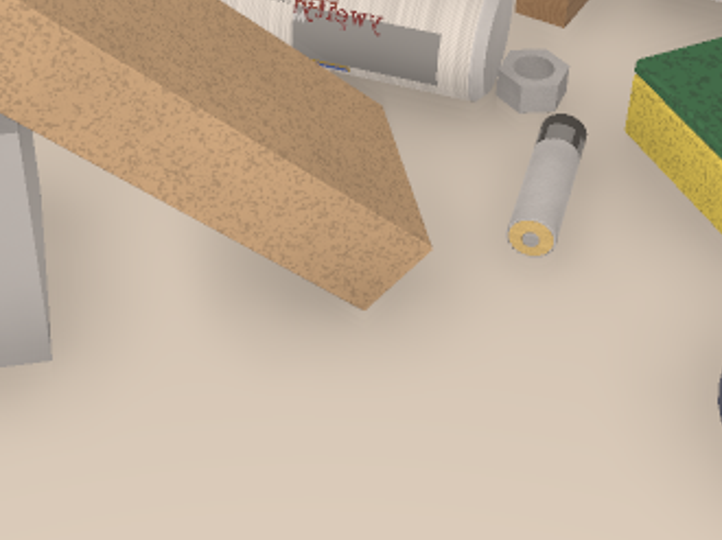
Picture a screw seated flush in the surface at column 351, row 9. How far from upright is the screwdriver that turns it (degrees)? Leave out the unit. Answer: 56
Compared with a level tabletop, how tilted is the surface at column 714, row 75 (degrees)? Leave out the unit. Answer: 0
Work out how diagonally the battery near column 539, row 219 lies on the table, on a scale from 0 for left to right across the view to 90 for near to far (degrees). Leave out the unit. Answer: 74
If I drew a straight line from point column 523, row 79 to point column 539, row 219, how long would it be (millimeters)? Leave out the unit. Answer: 90
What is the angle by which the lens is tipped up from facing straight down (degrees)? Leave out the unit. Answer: 47
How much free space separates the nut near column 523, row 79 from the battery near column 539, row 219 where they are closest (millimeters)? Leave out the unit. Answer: 21
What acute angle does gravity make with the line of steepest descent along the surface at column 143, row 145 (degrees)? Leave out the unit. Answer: 0
